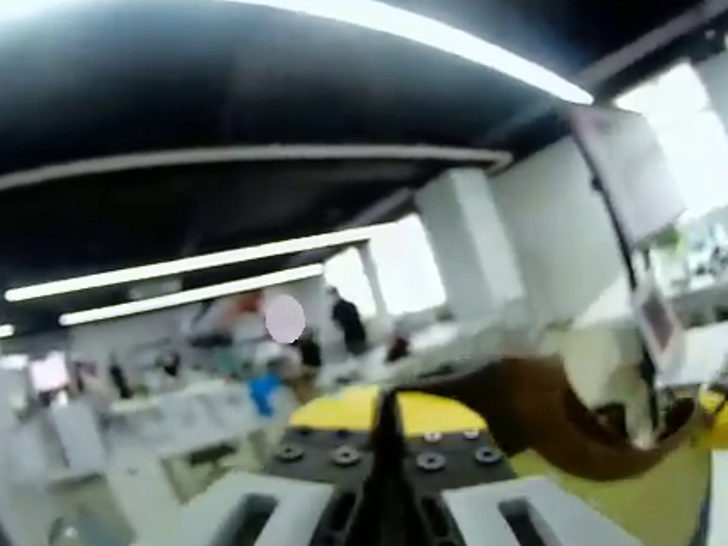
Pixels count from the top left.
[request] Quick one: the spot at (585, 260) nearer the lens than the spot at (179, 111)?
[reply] No
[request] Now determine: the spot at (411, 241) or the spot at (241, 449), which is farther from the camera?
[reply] The spot at (411, 241)
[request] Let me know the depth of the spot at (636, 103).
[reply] 3.27 metres
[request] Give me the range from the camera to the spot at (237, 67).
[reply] 2.03 metres
